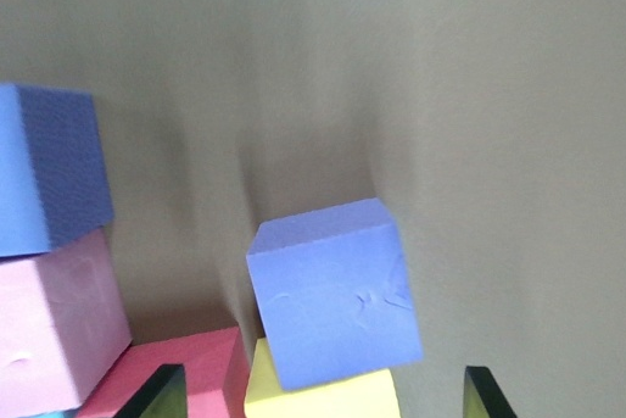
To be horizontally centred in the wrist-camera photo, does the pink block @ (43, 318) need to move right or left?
Right.
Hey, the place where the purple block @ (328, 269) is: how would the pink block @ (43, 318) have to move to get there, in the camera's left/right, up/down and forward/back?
Right: 0.109 metres, up: 0.020 metres, back: 0.006 metres.
